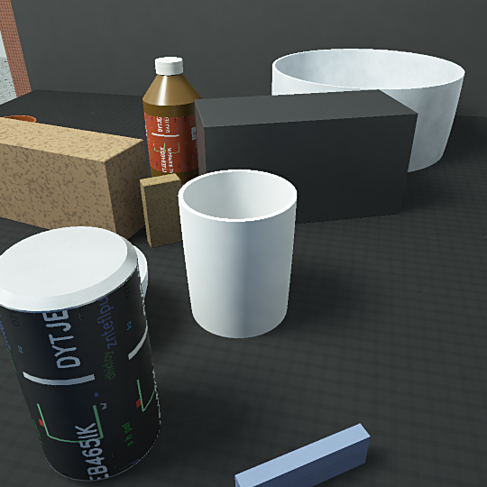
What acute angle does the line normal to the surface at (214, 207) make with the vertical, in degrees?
89
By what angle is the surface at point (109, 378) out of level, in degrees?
90
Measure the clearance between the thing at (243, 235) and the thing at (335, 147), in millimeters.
48
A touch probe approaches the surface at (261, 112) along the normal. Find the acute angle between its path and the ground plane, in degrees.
90
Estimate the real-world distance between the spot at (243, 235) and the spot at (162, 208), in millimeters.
158
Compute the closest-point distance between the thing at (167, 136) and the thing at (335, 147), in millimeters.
34
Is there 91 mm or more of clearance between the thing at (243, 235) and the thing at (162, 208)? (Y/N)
N.
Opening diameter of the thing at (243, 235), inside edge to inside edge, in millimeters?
75
